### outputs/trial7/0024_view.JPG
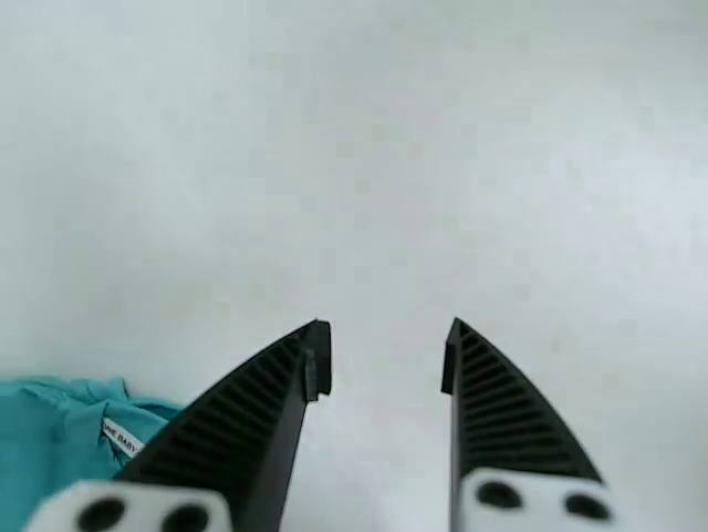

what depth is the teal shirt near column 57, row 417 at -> 249mm
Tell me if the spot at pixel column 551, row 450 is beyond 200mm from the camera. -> no
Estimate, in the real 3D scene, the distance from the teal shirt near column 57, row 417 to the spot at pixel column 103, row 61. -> 171mm
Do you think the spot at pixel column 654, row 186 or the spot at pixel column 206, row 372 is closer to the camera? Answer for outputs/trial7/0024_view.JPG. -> the spot at pixel column 654, row 186
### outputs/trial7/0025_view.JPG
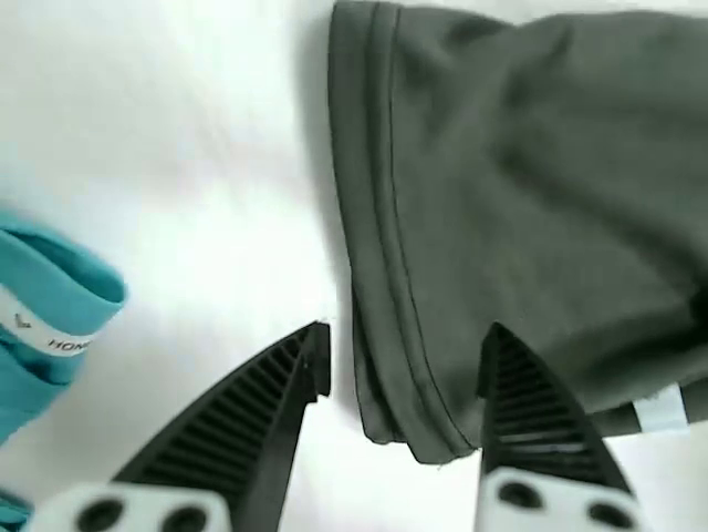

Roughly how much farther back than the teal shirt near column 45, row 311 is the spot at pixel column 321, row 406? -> 44mm
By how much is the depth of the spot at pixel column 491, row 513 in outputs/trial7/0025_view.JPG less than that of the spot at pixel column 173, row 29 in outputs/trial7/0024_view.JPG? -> 150mm
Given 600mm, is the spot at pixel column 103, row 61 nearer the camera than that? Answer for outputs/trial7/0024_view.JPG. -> yes
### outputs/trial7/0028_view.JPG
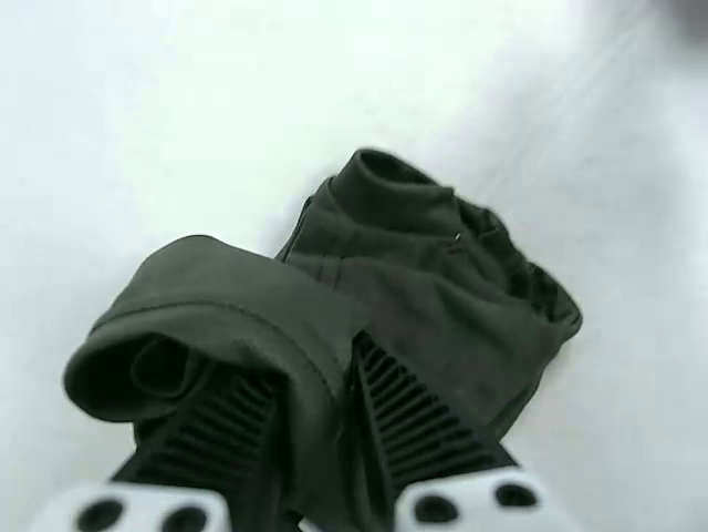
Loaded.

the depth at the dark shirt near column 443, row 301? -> 171mm
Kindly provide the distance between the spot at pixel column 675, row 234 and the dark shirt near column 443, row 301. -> 86mm
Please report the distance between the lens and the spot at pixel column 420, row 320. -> 171mm
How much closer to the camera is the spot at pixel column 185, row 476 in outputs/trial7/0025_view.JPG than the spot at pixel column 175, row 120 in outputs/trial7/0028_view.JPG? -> 111mm
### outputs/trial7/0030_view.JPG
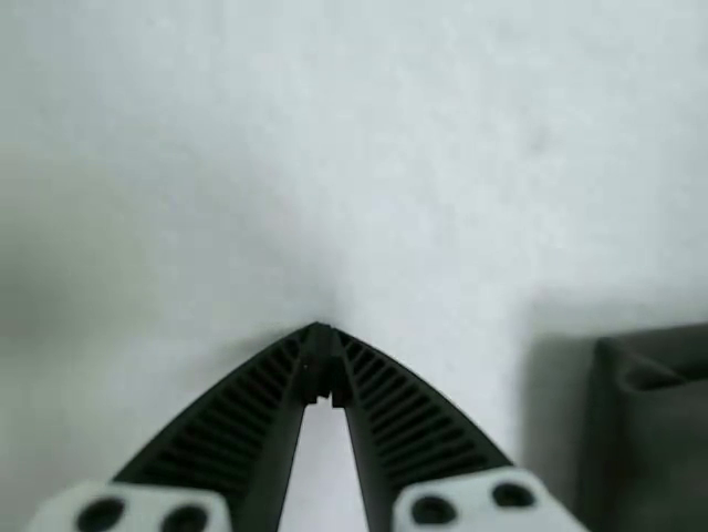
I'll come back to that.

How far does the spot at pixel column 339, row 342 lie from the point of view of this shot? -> 120mm
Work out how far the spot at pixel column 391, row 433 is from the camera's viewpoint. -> 91mm
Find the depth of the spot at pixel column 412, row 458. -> 86mm
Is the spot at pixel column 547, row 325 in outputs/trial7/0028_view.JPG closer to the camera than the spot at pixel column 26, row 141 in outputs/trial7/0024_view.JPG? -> yes
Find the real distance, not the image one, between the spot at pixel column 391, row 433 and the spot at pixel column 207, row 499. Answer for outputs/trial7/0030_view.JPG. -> 34mm
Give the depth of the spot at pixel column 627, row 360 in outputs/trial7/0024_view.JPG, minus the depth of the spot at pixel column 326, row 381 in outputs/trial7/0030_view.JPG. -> 95mm
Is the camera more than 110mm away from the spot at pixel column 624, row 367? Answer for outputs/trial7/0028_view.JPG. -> yes
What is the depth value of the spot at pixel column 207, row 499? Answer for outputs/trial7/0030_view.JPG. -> 73mm
